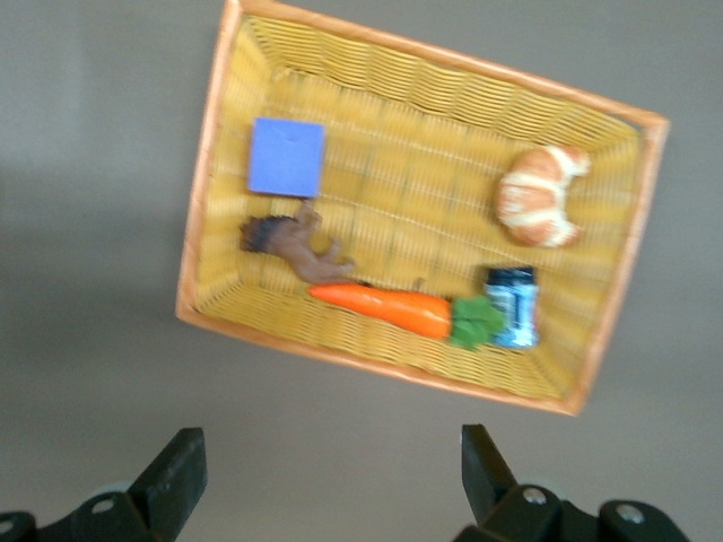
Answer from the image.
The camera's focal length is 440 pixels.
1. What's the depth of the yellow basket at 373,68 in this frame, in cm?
It's 39 cm away.
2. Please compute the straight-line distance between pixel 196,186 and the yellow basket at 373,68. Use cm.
I get 19 cm.
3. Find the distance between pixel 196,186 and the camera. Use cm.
It's 37 cm away.
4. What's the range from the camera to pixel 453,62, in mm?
Pixel 453,62 sits about 364 mm away.
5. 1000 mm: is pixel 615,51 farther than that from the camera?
no
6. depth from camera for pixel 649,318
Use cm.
Approximately 47 cm.
